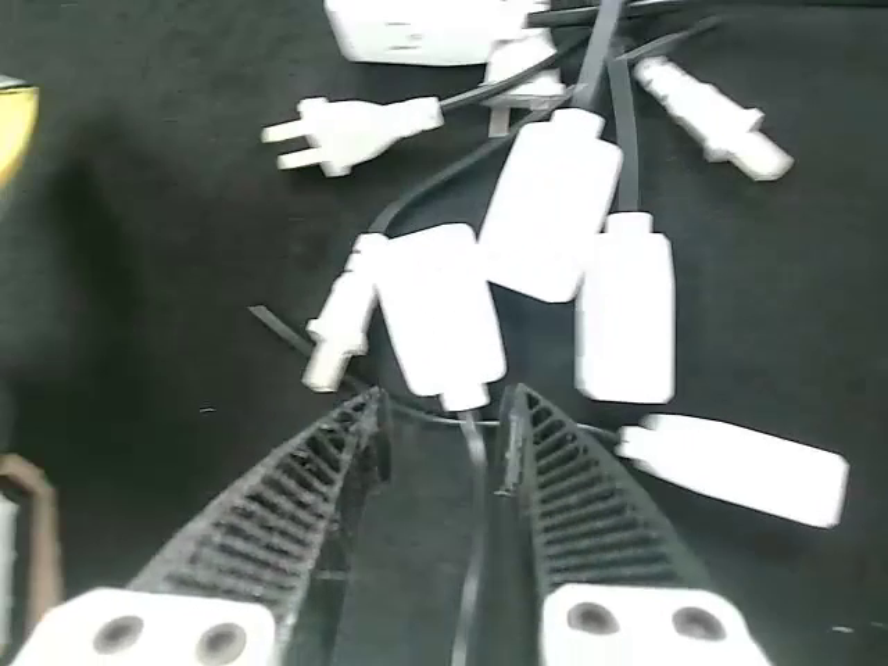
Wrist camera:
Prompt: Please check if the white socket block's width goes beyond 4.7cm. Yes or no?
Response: No

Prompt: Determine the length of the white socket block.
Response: The estimate for the length of the white socket block is 5.5cm.

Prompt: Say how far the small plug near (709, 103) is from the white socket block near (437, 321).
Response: distance from the small plug to the white socket block is roughly 10.4cm

